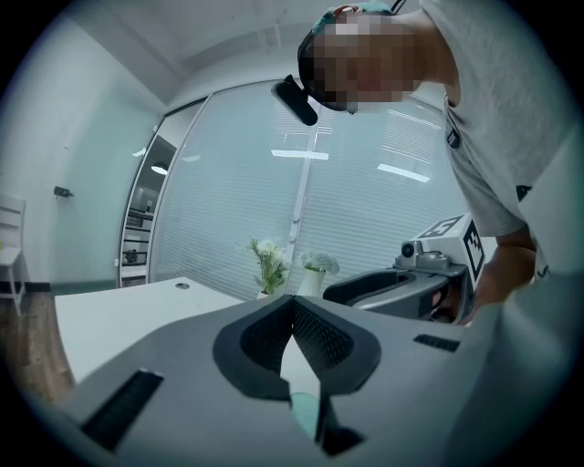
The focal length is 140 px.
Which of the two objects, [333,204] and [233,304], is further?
[333,204]

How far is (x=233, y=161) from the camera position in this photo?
0.761m

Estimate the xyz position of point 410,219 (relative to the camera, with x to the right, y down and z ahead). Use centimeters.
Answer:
(59.3, -6.2, 57.5)

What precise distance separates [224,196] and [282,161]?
1.263 feet

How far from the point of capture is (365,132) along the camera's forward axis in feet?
2.173

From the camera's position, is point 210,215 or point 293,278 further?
point 210,215

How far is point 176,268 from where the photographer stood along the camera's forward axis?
0.752 metres

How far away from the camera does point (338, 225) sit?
625 millimetres

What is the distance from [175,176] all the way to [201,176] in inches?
12.30

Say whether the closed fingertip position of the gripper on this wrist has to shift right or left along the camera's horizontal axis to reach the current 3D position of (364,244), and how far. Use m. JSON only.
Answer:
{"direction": "right", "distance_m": 0.321}

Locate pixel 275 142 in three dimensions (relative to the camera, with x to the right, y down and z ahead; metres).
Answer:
(-0.110, -0.531, 0.733)

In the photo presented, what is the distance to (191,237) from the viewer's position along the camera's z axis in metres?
0.751

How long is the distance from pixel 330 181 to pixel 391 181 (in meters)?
0.328

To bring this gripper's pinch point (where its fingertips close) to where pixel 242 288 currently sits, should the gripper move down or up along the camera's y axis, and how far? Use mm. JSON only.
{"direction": "down", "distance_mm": 245}

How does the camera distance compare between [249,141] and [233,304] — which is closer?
[233,304]

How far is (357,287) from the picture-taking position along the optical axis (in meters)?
0.166

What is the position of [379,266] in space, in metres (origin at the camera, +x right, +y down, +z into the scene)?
(0.397, 0.165, 0.568)

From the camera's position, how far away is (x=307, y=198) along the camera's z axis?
0.662 metres

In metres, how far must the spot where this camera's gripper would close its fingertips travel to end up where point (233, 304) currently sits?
0.557

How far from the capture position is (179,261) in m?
0.752

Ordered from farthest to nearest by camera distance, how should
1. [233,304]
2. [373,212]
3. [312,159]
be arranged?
[312,159] > [373,212] > [233,304]

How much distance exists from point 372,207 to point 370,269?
0.297 meters

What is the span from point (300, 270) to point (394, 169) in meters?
0.740

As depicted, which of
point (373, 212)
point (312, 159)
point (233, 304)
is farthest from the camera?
point (312, 159)

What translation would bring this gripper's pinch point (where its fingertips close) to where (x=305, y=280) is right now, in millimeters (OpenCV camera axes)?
(30, 106, 320)

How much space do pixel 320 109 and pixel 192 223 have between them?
3.659 ft

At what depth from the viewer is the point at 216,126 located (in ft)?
2.745
